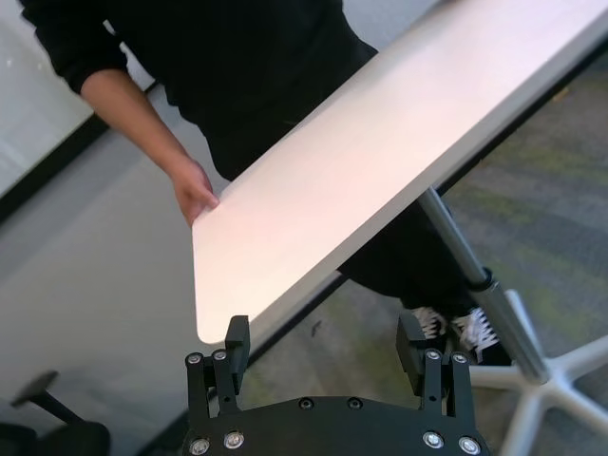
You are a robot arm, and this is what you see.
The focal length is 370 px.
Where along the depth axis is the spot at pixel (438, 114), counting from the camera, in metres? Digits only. 0.339
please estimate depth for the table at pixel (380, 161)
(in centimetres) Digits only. 34.7
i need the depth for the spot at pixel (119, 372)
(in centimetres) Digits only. 141.3
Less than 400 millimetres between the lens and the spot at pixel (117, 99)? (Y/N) N.
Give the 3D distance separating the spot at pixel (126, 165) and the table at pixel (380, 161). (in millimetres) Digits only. 1022
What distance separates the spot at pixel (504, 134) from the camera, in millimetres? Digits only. 1569
